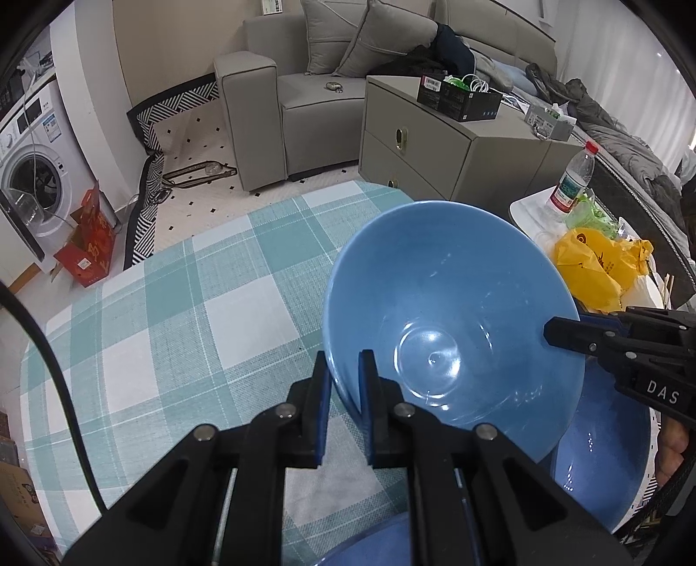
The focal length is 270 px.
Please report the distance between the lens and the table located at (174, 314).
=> 235 mm
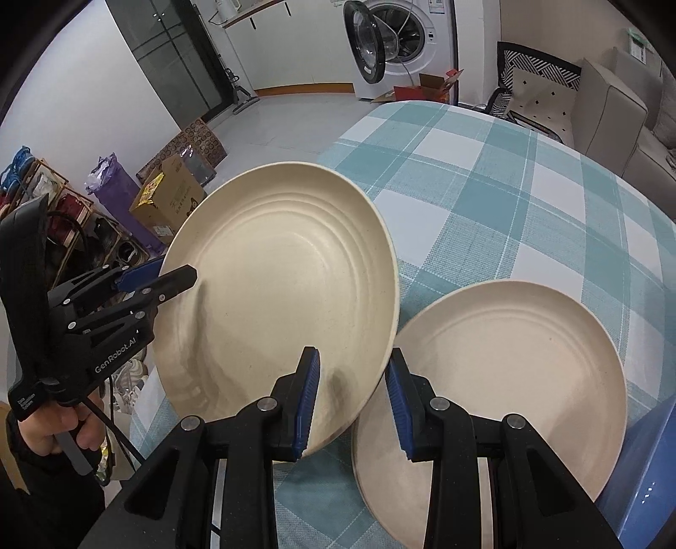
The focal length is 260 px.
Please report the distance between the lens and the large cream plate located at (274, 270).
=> 173 mm
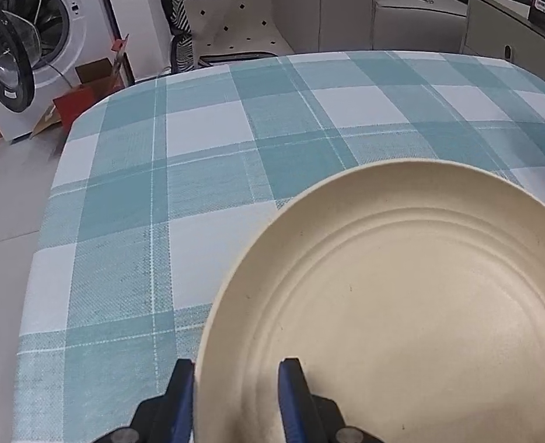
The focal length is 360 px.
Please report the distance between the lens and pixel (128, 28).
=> 1090 mm
